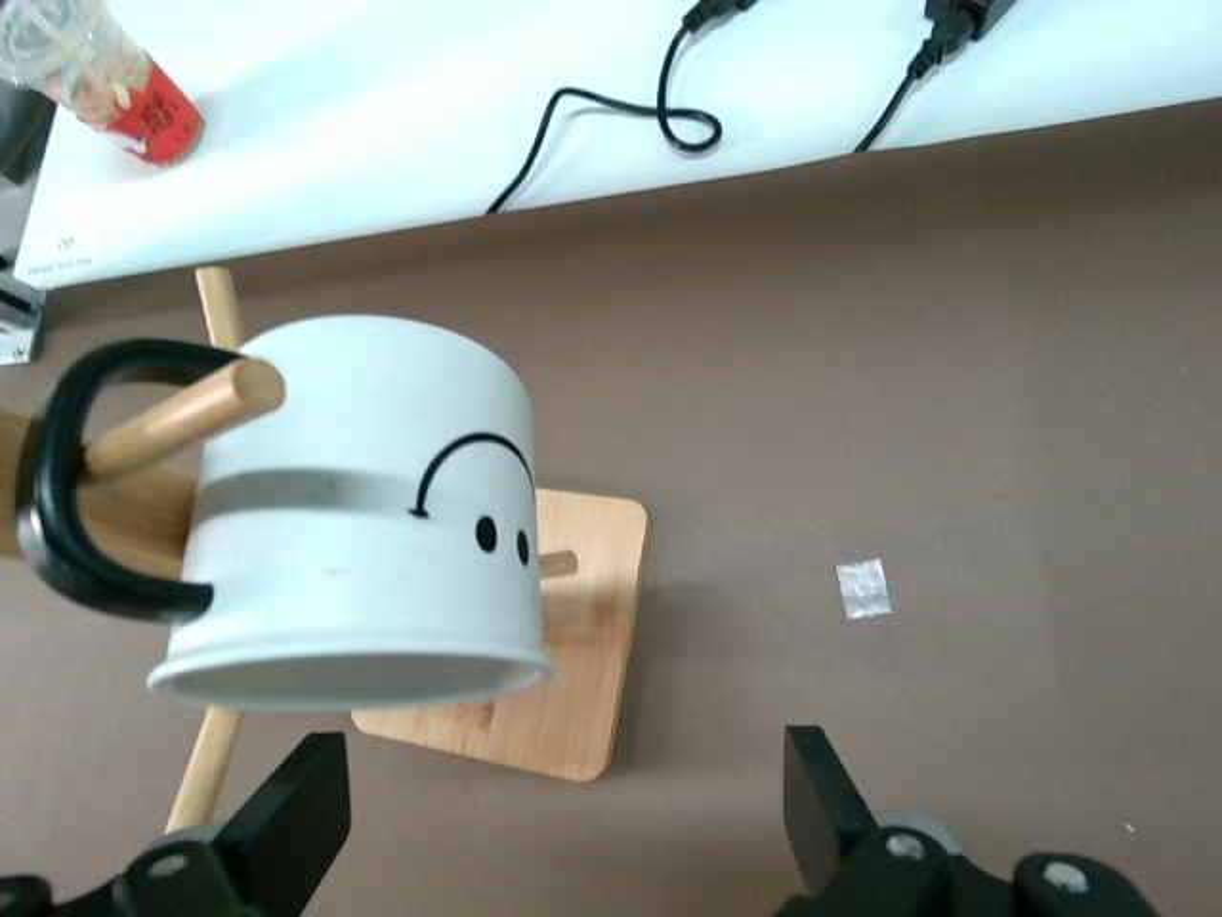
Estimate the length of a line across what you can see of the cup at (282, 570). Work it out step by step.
True span ≈ 10.4 cm
Edge pixels: (263, 334), (294, 707)
Span in the image = sqrt((294 - 263)^2 + (707 - 334)^2) = 374 px
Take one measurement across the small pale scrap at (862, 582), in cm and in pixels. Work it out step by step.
True span ≈ 2.9 cm
Edge pixels: (858, 563), (869, 615)
Span in the image = sqrt((869 - 858)^2 + (615 - 563)^2) = 53 px
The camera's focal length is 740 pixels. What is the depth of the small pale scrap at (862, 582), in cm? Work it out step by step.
Distance = focal length * true span / span in the image = 740 * 2.9 / 53 = 40.5 cm
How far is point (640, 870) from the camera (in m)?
0.39
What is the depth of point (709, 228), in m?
0.49
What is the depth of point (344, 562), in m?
0.15
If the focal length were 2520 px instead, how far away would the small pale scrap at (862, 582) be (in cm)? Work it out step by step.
Distance = focal length * true span / span in the image = 2520 * 2.9 / 53 = 137.9 cm
